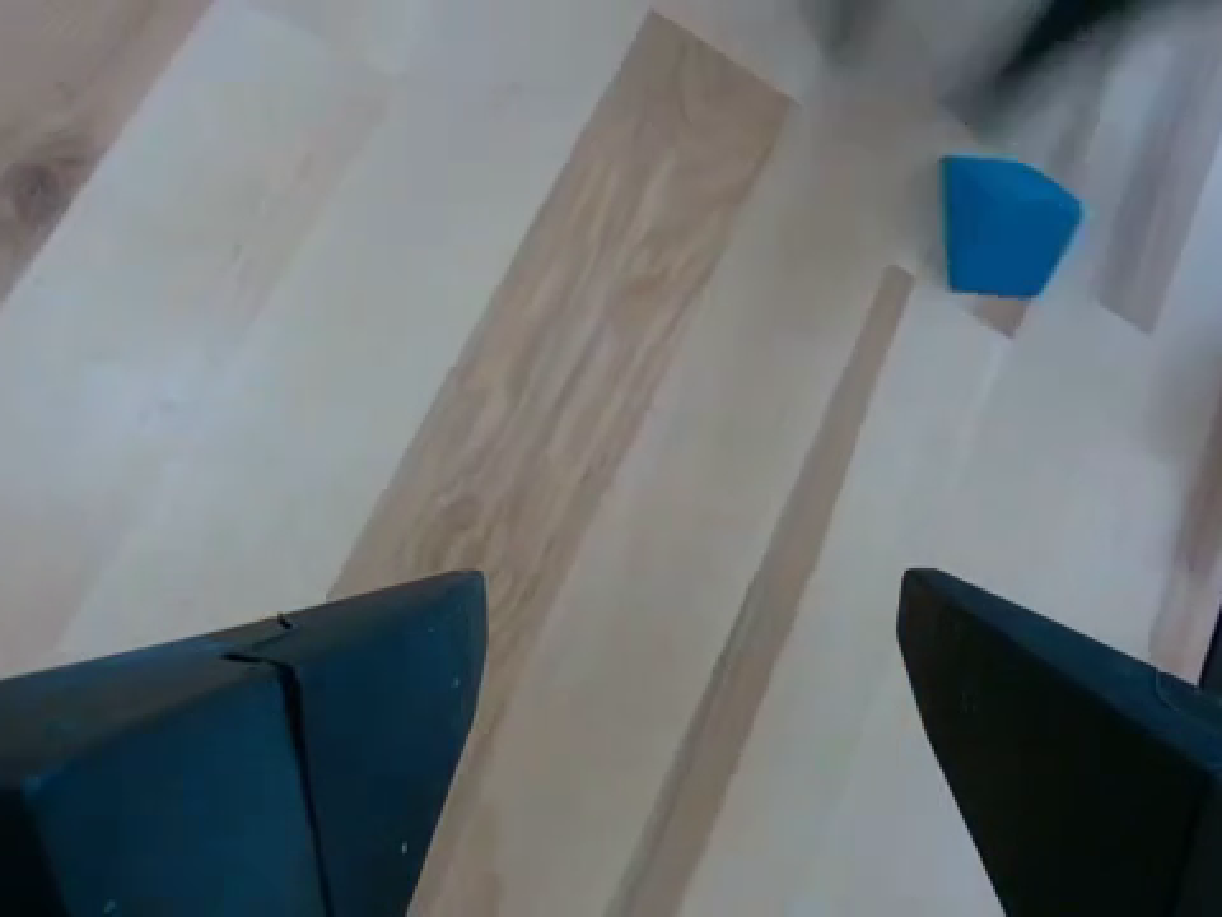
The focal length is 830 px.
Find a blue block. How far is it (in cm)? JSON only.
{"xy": [1006, 220], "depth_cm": 24.2}
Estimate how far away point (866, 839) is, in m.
0.215
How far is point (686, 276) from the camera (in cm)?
21.6
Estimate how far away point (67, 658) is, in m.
0.169
